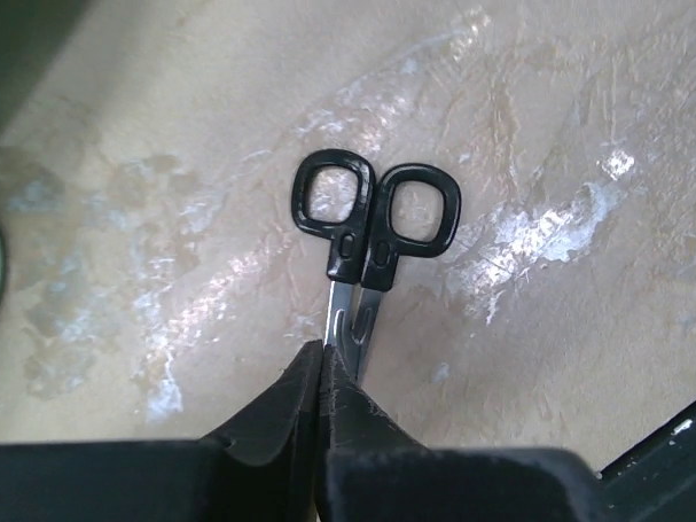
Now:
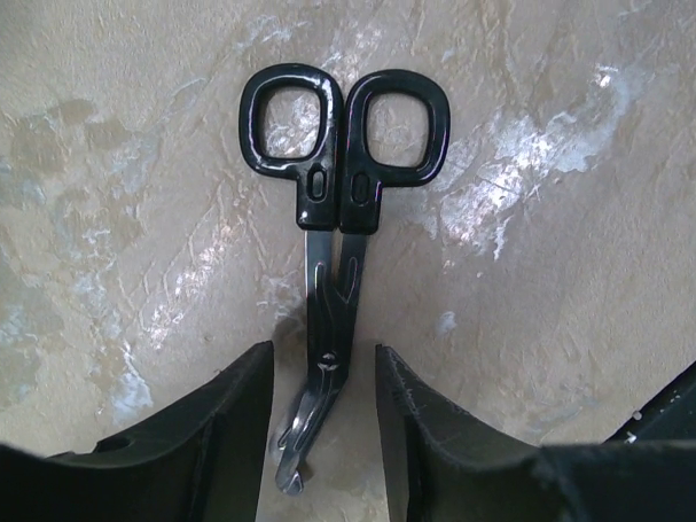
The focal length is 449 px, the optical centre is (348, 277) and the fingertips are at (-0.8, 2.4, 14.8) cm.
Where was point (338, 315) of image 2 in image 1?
[351, 355]
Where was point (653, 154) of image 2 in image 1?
[623, 255]
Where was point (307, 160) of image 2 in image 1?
[342, 225]
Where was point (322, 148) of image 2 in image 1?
[355, 217]
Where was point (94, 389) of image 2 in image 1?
[135, 390]
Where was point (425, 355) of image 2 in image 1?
[420, 398]
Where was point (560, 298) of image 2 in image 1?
[538, 364]
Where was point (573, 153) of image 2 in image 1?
[559, 246]
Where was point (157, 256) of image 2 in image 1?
[208, 285]
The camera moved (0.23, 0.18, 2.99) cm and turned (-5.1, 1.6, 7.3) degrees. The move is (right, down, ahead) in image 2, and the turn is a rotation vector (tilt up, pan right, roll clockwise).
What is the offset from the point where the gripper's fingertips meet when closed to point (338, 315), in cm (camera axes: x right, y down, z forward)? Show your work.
Same point in image 1: (351, 355)
Lens distortion: small
Without the rotation = (351, 355) rotated by (5.1, -1.6, -7.3) degrees = (346, 314)
Parallax in x = 346 − 338 = 8 px, too small to triangulate
Depth ≈ 14.7 cm
Right of the camera = (x − centre x) × depth ÷ focal length = (338 − 348) × 14.7 ÷ 449 = -0.3 cm
Down from the camera = (y − centre y) × depth ÷ focal length = (315 − 277) × 14.7 ÷ 449 = 1.2 cm
From the fingertips = (right, down, depth) − fingertips = (-0.3, 1.2, 14.7) − (-0.8, 2.4, 14.8) = (0.5, -1.2, -0.1) cm
Would closing now pinch that exact spot? maybe
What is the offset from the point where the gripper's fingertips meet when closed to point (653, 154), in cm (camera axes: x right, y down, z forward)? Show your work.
Same point in image 1: (623, 255)
Lens distortion: small
Without the rotation = (623, 255) rotated by (5.1, -1.6, -7.3) degrees = (602, 181)
Parallax in x = 602 − 653 = -51 px
Pixels from centre = 602 − 348 = 254 px
Depth = (focal length × move right − pixels from centre × move ahead) ÷ parallax = (449 × 0.23 − 254 × 2.99) ÷ (-51) = (103.27 − 759.46) ÷ (-51) = -656.19 ÷ (-51) = 12.9 cm
Right of the camera ≈ 8.9 cm
Down from the camera ≈ -3.6 cm
From the fingertips = (right, down, depth) − fingertips = (8.9, -3.6, 12.9) − (-0.8, 2.4, 14.8) = (9.7, -6.0, -1.9) cm
Would closing now pinch that exact spot? no
